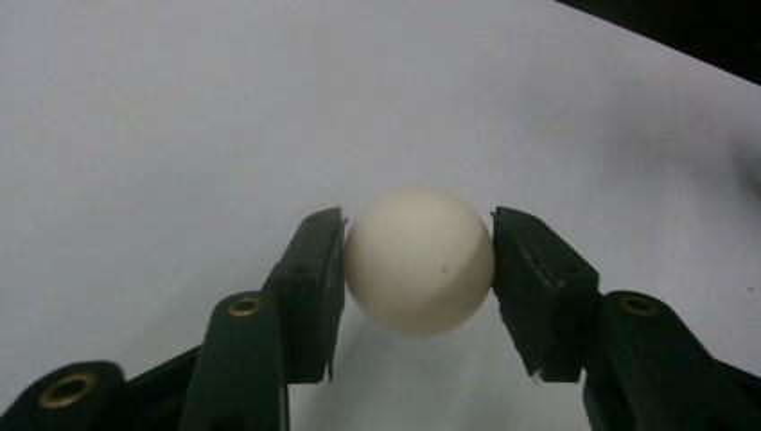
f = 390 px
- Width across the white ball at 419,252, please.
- Roughly 0.033 m
